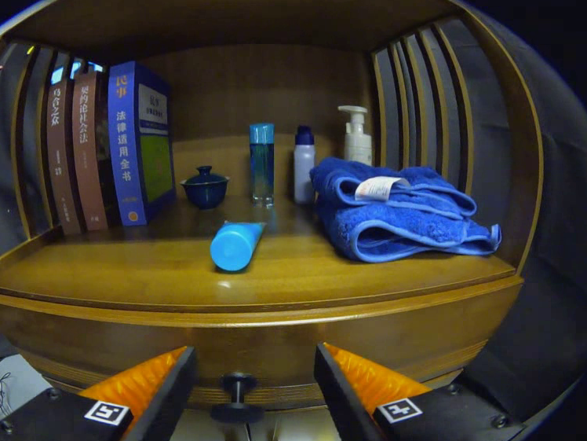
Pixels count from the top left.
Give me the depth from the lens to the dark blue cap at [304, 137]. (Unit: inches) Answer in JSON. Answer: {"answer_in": 14.6}
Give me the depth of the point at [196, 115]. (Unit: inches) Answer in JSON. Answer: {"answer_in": 16.2}
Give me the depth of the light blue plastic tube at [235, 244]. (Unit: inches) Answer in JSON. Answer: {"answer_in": 7.0}
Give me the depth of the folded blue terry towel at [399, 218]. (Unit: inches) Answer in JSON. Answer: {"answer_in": 7.8}
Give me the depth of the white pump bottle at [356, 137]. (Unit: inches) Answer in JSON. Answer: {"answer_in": 14.8}
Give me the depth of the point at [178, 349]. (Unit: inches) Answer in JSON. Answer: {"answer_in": 4.5}
